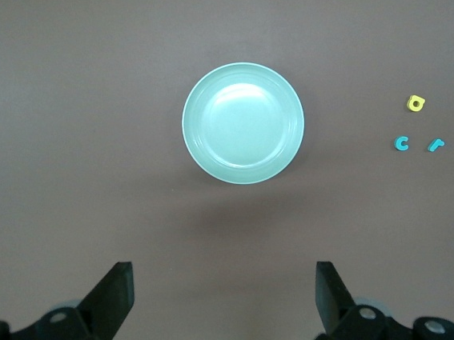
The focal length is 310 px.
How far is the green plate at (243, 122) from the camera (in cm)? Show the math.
Physical span ≈ 19.6 cm
Edges: (243, 62), (243, 183)
Apparent span = 183 - 62 = 121 px
Depth = focal length * physical span / apparent span = 310 * 19.6 / 121 = 50.2 cm
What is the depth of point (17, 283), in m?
0.557
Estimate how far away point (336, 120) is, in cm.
53.1
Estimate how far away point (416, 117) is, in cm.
53.4
